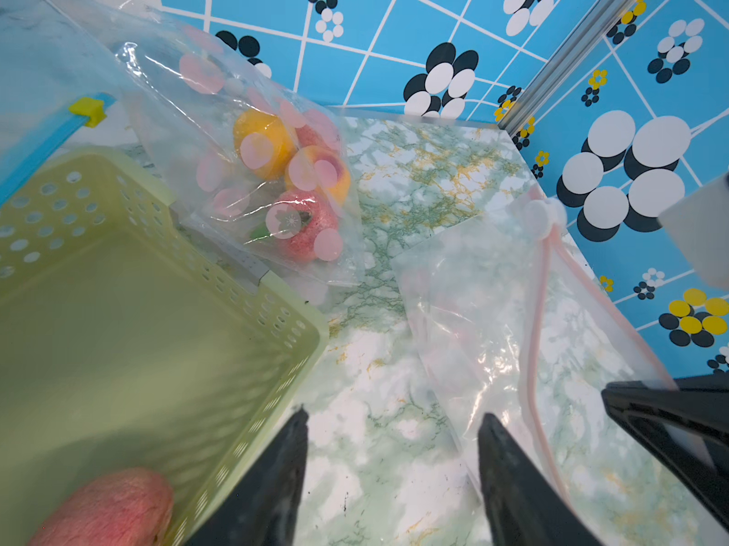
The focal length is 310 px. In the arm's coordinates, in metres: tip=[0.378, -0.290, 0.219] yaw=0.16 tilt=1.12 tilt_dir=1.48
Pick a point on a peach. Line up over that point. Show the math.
Peach: at (111, 505)
Where the gripper would land: (276, 459)
Gap right in the image ≈ -0.090 m
Gap up in the image ≈ -0.022 m
Image right, in the arm's axes = (cos(yaw), sin(yaw)) = (cos(0.16), sin(0.16)) = (0.987, 0.159)
Image up, in the arm's axes = (-sin(yaw), cos(yaw)) = (-0.159, 0.987)
Move = gap right × image right + gap up × image up = -0.090 × (0.987, 0.159) + (-0.022) × (-0.159, 0.987) = (-0.085, -0.036) m
New position = tip + move = (0.378, -0.290) + (-0.085, -0.036) = (0.293, -0.326) m
Length of the move = √((-0.085)² + (-0.036)²) = 0.092 m
Lined up before the move (within 0.02 m)? 0.092 ≥ 0.02, so no
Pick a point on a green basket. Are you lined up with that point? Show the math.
Green basket: at (219, 279)
Where the gripper would land: (276, 459)
Gap right in the image ≈ -0.075 m
Gap up in the image ≈ 0.118 m
Image right, in the arm's axes = (cos(yaw), sin(yaw)) = (cos(0.16), sin(0.16)) = (0.987, 0.159)
Image up, in the arm's axes = (-sin(yaw), cos(yaw)) = (-0.159, 0.987)
Move = gap right × image right + gap up × image up = -0.075 × (0.987, 0.159) + 0.118 × (-0.159, 0.987) = (-0.093, 0.105) m
New position = tip + move = (0.378, -0.290) + (-0.093, 0.105) = (0.285, -0.185) m
Length of the move = √((-0.093)² + 0.105²) = 0.140 m
Lined up (within 0.02 m)? 0.140 ≥ 0.02, so no
